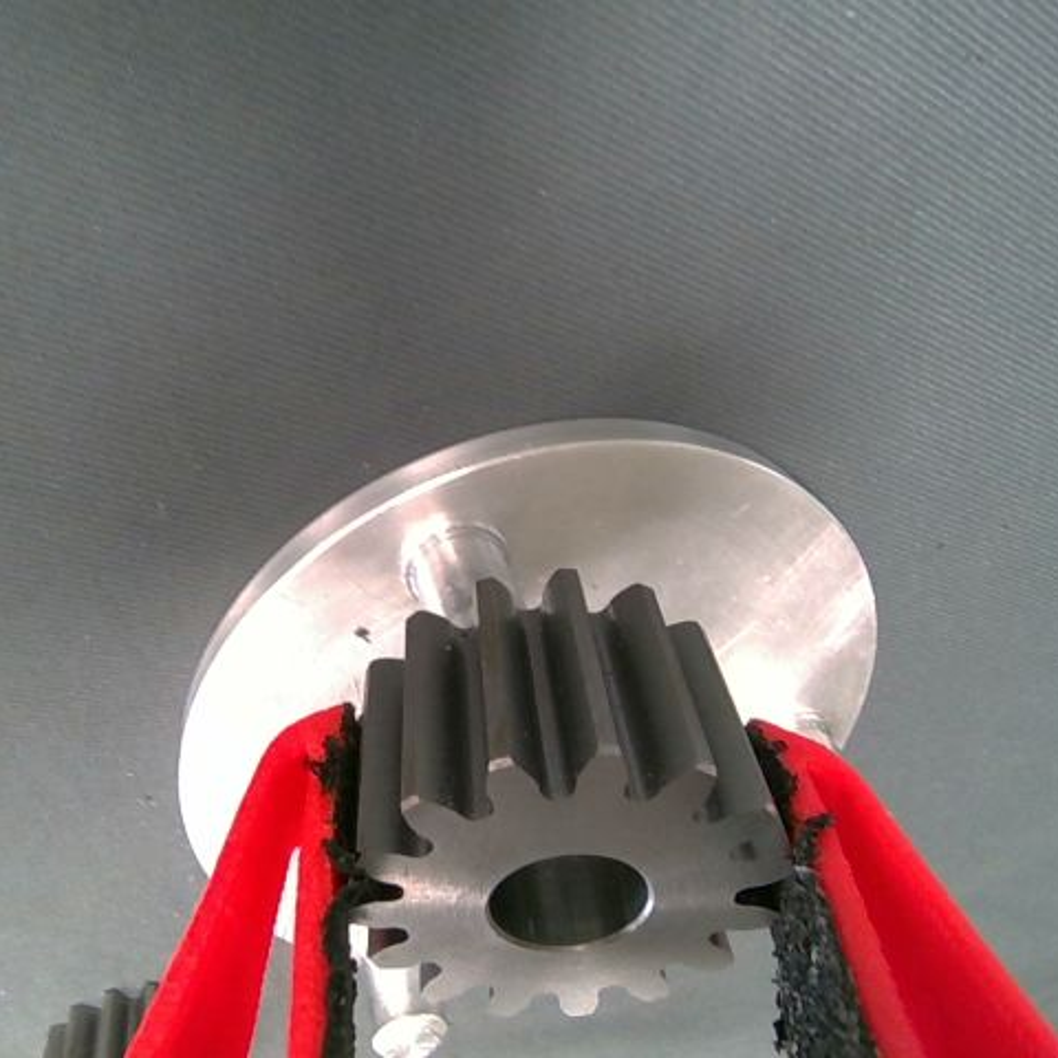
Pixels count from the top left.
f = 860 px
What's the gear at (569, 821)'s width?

Around 3.7 centimeters across.

